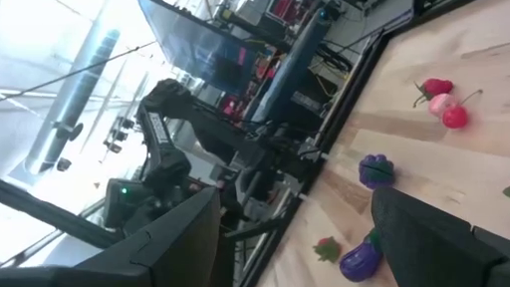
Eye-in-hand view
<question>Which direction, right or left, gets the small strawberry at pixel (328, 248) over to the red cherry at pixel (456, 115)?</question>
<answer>right</answer>
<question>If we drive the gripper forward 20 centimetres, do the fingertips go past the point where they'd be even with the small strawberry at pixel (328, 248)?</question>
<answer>Nope</answer>
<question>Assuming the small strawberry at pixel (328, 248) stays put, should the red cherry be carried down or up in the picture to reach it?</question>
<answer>down</answer>
